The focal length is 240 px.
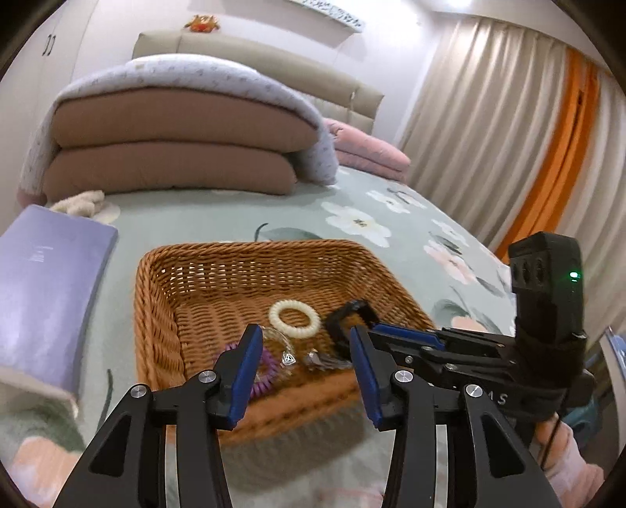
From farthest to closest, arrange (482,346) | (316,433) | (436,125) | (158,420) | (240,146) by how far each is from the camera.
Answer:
(436,125), (240,146), (316,433), (482,346), (158,420)

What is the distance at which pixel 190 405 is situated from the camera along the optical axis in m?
0.061

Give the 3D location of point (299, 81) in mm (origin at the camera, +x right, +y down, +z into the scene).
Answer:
(-60, -1272, 1290)

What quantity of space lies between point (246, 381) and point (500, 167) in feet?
6.613

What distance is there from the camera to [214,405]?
0.067 m

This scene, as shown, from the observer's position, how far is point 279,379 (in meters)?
0.193

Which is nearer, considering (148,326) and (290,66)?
(148,326)

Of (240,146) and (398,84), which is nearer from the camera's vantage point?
(240,146)

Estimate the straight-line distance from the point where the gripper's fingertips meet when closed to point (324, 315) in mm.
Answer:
153

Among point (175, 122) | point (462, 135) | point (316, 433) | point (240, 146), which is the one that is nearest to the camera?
point (316, 433)

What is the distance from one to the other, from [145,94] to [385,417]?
54.5cm

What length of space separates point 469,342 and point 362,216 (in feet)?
1.763

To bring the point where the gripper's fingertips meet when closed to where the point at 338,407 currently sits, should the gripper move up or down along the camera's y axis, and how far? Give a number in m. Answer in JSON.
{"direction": "down", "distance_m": 0.065}

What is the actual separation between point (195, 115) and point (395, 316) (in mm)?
498

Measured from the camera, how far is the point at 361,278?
1.090ft

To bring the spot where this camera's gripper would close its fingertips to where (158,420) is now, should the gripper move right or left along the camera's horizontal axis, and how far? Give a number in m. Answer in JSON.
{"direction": "left", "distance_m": 0.053}

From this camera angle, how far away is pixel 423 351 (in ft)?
0.412

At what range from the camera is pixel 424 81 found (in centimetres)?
163.7

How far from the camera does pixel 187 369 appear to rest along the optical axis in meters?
0.179

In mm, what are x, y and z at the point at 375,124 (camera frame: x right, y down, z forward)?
(640, -1350, 1931)

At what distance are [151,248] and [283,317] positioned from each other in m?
0.217

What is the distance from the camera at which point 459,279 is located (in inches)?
21.76

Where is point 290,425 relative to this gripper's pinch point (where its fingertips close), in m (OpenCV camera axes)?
(-0.011, 0.066, 0.000)

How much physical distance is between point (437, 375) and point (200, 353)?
191mm

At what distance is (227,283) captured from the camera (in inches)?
10.21

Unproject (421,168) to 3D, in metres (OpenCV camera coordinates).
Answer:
(1.037, -0.903, 1.903)
